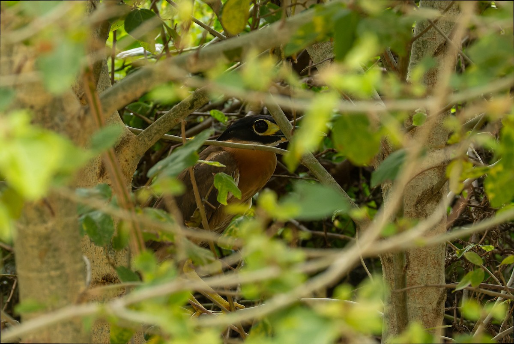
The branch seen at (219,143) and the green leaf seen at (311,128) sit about 412 mm from each other.
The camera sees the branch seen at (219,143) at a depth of 1033 mm.
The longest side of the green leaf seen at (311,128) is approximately 66 mm.
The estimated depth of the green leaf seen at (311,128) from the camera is 631 mm.
